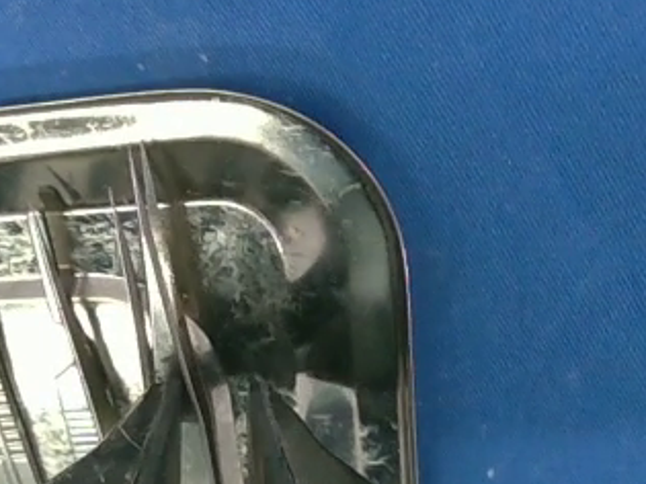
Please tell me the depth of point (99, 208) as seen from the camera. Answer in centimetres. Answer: ~14.6 cm.
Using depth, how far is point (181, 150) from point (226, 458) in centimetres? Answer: ~6.3 cm.
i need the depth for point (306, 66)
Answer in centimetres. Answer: ~13.5 cm.
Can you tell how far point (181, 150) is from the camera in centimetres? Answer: ~13.9 cm.
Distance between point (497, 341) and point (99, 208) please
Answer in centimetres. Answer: ~7.6 cm.
